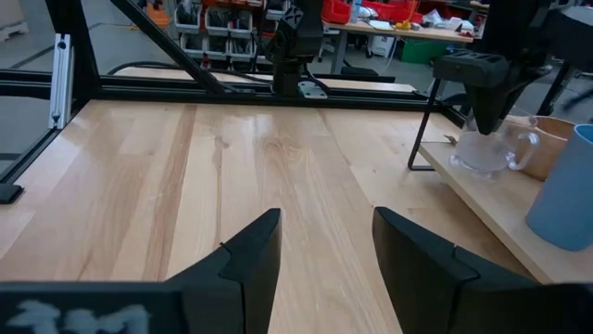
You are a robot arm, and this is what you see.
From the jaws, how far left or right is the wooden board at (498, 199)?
0.228 m to the right
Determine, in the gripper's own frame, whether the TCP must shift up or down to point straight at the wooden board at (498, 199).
down
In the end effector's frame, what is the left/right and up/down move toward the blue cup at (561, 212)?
0.241 m to the right, 0.084 m down
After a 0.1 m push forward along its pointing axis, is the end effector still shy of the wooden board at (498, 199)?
yes
